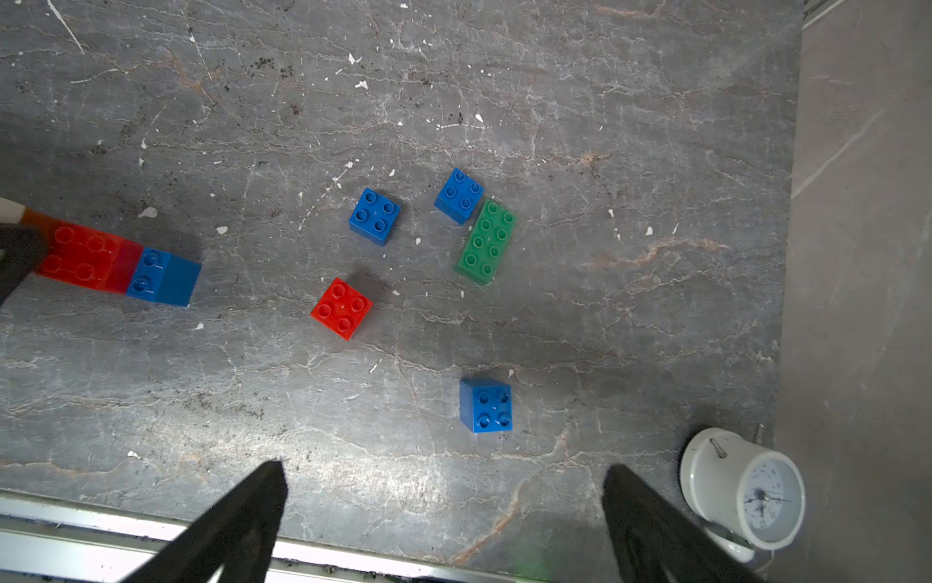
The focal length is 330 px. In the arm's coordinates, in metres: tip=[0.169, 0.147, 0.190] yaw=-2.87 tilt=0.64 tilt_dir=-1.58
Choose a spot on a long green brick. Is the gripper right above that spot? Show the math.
Long green brick: at (486, 241)
Where the gripper would land: (405, 391)
Gap right in the image ~ 0.066 m
Gap up in the image ~ 0.120 m
Image right, in the arm's axes = (cos(yaw), sin(yaw)) = (cos(-2.87), sin(-2.87)) = (-0.963, -0.268)
Image up, in the arm's axes = (-sin(yaw), cos(yaw)) = (0.268, -0.963)
Move = gap right * image right + gap up * image up = 0.066 * (-0.963, -0.268) + 0.120 * (0.268, -0.963) = (-0.031, -0.133) m
Goal = tip + move = (0.169, 0.147) + (-0.031, -0.133) = (0.138, 0.014) m
Distance to move = sqrt((-0.031)**2 + (-0.133)**2) = 0.137 m
Lined up (within 0.02 m)? 0.137 >= 0.02, so no
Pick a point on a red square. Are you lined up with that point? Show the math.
Red square: at (341, 308)
Where the gripper would land: (405, 391)
Gap right in the image ~ -0.050 m
Gap up in the image ~ 0.060 m
Image right, in the arm's axes = (cos(yaw), sin(yaw)) = (cos(-2.87), sin(-2.87)) = (-0.963, -0.268)
Image up, in the arm's axes = (-sin(yaw), cos(yaw)) = (0.268, -0.963)
Move = gap right * image right + gap up * image up = -0.050 * (-0.963, -0.268) + 0.060 * (0.268, -0.963) = (0.064, -0.044) m
Goal = tip + move = (0.169, 0.147) + (0.064, -0.044) = (0.233, 0.103) m
Distance to move = sqrt(0.064**2 + (-0.044)**2) = 0.078 m
Lined up (within 0.02 m)? 0.078 >= 0.02, so no
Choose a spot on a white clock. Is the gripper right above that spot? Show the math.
White clock: at (747, 495)
Where the gripper would land: (405, 391)
Gap right in the image ~ 0.286 m
Gap up in the image ~ -0.079 m
Image right, in the arm's axes = (cos(yaw), sin(yaw)) = (cos(-2.87), sin(-2.87)) = (-0.963, -0.268)
Image up, in the arm's axes = (-sin(yaw), cos(yaw)) = (0.268, -0.963)
Move = gap right * image right + gap up * image up = 0.286 * (-0.963, -0.268) + (-0.079) * (0.268, -0.963) = (-0.297, -0.001) m
Goal = tip + move = (0.169, 0.147) + (-0.297, -0.001) = (-0.128, 0.146) m
Distance to move = sqrt((-0.297)**2 + (-0.001)**2) = 0.297 m
Lined up (within 0.02 m)? 0.297 >= 0.02, so no
